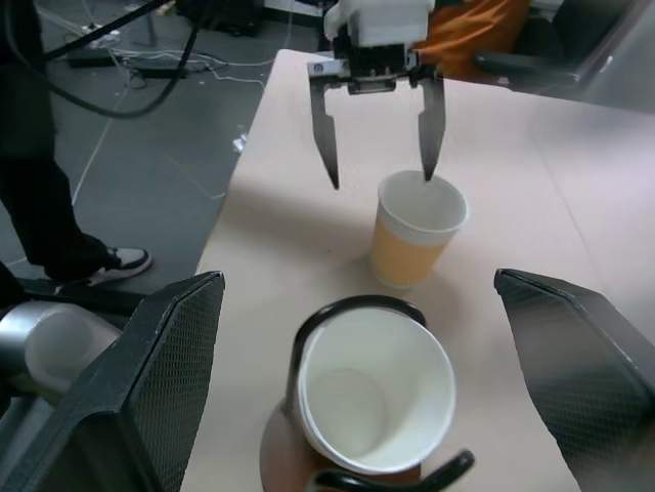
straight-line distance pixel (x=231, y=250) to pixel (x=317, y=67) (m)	0.178
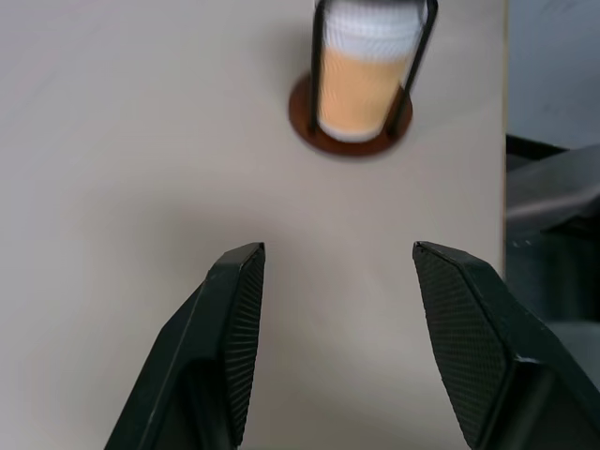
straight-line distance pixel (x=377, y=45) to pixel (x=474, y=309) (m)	0.195
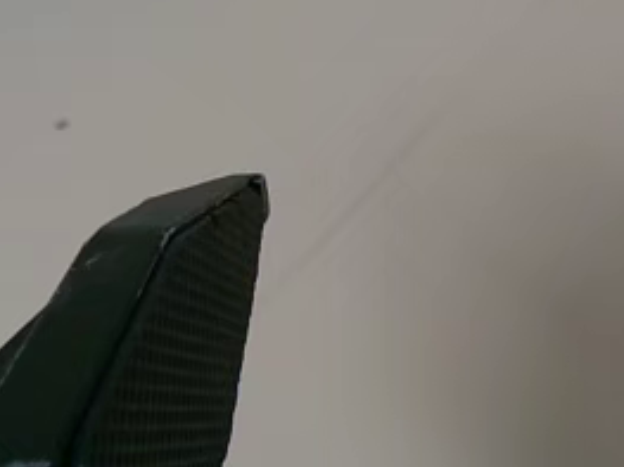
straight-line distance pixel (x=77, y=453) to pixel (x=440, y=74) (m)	0.289
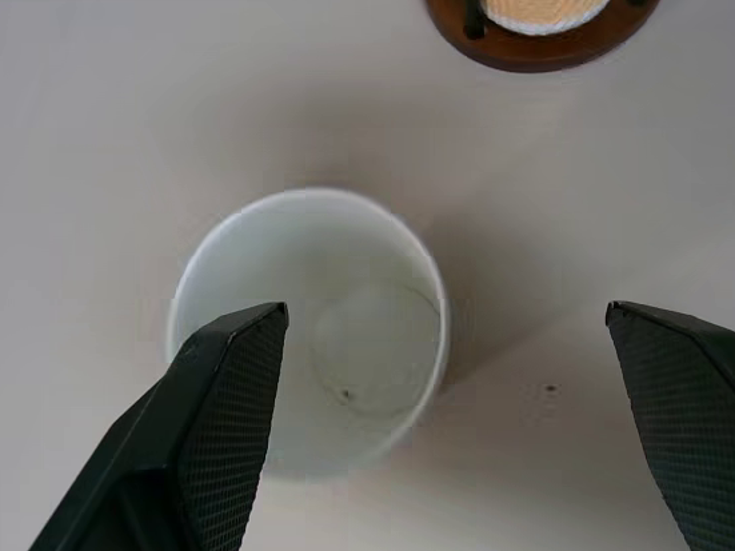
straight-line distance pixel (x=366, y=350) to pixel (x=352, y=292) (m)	0.024
